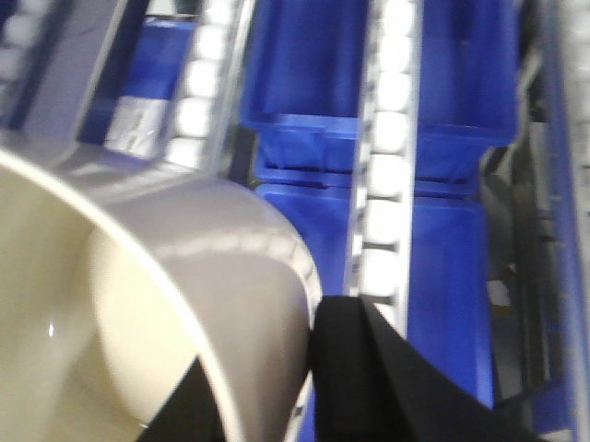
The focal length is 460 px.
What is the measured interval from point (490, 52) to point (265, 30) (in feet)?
1.04

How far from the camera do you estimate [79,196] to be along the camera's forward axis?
0.230ft

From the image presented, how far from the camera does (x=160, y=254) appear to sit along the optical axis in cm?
7.0

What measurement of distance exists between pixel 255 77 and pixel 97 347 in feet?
1.57

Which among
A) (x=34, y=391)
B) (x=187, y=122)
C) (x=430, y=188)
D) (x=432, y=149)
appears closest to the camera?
(x=34, y=391)

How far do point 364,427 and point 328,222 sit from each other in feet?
2.24

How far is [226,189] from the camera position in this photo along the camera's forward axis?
118 mm

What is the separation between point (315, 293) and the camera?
12.9cm

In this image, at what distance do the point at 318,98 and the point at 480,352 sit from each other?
0.42 metres

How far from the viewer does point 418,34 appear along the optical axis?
365 mm

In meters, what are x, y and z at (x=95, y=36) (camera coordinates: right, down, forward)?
(-0.151, -0.128, 0.347)

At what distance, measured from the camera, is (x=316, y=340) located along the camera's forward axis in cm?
10.0

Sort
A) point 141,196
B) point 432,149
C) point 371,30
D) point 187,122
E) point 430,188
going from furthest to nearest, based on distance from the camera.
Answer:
point 430,188 > point 432,149 > point 371,30 > point 187,122 > point 141,196

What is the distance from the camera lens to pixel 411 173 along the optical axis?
0.33m

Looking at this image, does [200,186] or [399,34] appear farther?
[399,34]

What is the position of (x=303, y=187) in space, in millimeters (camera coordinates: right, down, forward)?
(10, -32, 724)

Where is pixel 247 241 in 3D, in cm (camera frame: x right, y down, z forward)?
(-1.1, 0.7, 9.8)

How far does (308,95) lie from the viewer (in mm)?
715

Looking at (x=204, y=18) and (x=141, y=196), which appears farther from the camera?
(x=204, y=18)

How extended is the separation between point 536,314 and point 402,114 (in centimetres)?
64.7

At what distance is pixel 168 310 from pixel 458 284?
625 millimetres

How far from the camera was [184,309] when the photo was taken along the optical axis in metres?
0.07

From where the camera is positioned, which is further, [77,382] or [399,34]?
[399,34]
